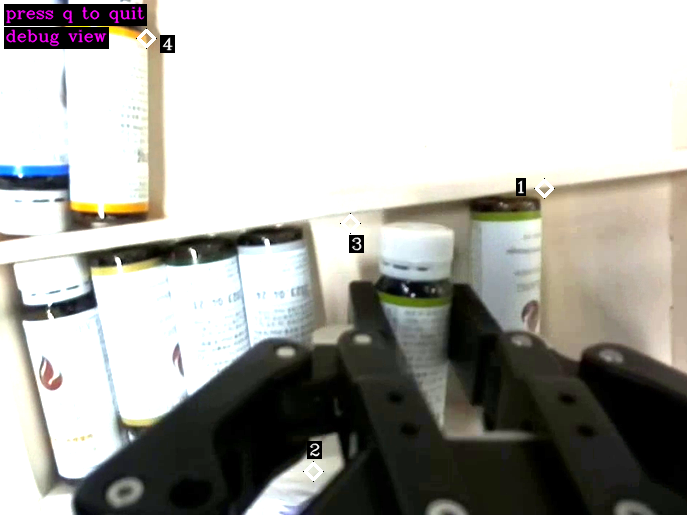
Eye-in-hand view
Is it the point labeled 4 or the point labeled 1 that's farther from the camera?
the point labeled 1

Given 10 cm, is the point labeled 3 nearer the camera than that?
no

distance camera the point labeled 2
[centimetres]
21.4 cm

